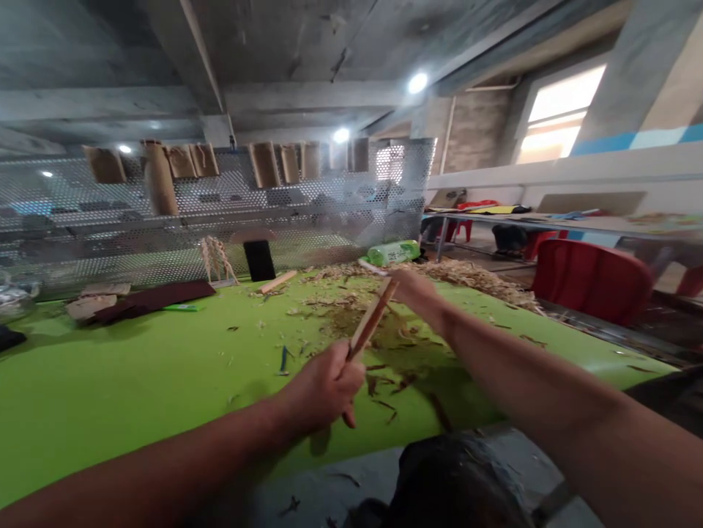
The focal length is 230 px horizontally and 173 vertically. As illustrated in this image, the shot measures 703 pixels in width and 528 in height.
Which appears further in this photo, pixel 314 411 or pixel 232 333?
pixel 232 333

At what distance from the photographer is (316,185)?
6564mm

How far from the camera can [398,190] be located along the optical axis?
84.6cm

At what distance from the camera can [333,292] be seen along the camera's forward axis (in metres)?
0.64

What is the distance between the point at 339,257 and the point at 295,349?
59.9 centimetres

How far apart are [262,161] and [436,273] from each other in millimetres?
652

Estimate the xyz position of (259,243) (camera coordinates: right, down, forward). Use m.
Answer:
(-0.285, -0.086, 0.690)

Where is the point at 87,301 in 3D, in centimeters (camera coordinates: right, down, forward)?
(-72.2, 13.8, 48.2)

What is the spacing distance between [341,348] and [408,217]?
74.0 centimetres

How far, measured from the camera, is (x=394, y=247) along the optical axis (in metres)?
0.83

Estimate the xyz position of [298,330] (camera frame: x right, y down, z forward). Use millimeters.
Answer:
(-106, 176, 451)

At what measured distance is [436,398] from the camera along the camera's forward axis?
32.9 centimetres

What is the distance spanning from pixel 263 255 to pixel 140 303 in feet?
1.27

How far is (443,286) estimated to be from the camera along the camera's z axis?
0.69 m

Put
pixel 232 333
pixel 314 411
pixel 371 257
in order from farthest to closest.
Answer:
pixel 371 257 → pixel 232 333 → pixel 314 411

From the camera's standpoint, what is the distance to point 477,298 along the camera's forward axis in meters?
0.62

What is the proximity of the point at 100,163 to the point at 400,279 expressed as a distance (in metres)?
0.76

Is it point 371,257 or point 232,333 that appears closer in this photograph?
point 232,333

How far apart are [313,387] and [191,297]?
538 mm

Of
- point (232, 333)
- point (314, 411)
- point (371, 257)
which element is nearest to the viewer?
point (314, 411)

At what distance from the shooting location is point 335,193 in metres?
5.48

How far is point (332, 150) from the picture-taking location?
22.163 feet
